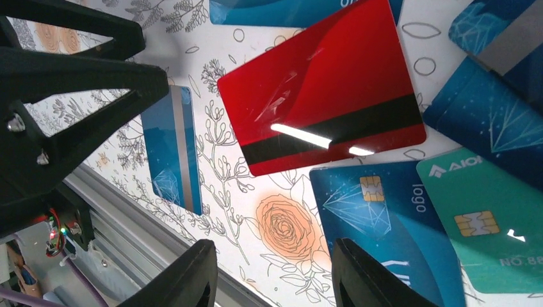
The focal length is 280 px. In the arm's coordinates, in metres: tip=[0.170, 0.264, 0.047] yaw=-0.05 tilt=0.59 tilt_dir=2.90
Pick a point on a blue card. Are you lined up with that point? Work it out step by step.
Blue card: pixel (268, 13)
Spot straight below the gripper: (327, 204)
Offset right in the image ≈ -0.030 m
Offset up in the image ≈ 0.083 m
Image right, in the arm's axes = (cos(yaw), sin(yaw)) = (cos(-0.05), sin(-0.05)) = (0.999, -0.050)
Image up, in the arm's axes = (-sin(yaw), cos(yaw)) = (0.050, 0.999)
Move = offset right × image right + offset up × image up = -0.030 × (0.999, -0.050) + 0.083 × (0.050, 0.999) = (-0.026, 0.084) m
Goal = tip + move = (0.170, 0.264) + (-0.026, 0.084) = (0.144, 0.348) m
Length of the move = √((-0.026)² + 0.084²) = 0.088 m
Lined up (within 0.02 m)? 0.088 ≥ 0.02, so no
